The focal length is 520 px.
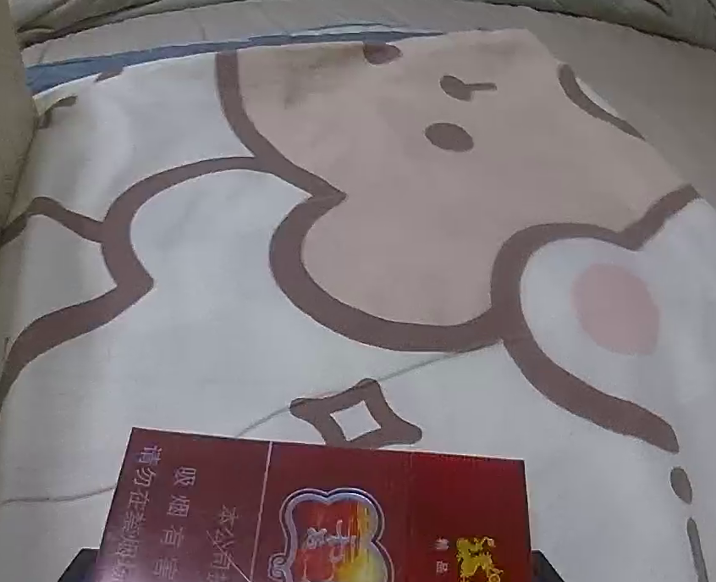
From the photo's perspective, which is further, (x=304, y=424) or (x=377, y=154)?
(x=377, y=154)

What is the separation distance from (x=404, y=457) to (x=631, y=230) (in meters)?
0.170

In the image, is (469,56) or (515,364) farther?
(469,56)

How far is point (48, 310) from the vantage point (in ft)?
0.484

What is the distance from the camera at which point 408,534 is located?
0.091 m

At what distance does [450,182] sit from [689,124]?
0.302 m

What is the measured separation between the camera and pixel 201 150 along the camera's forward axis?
225mm

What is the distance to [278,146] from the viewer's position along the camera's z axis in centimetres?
23.4

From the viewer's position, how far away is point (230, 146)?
9.09 inches

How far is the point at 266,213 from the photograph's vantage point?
199mm

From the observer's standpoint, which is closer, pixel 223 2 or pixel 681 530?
pixel 681 530

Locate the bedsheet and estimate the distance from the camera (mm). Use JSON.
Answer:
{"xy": [478, 255], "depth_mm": 189}

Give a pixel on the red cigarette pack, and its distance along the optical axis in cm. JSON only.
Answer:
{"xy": [317, 577], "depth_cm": 8.4}

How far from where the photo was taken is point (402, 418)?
0.447 feet

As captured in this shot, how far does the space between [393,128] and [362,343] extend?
0.139m

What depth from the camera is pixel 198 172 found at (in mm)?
215

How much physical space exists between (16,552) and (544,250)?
20.0cm

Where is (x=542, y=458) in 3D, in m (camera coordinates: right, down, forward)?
(0.051, 0.043, 0.130)

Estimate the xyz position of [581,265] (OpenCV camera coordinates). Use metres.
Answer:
(0.086, -0.013, 0.190)
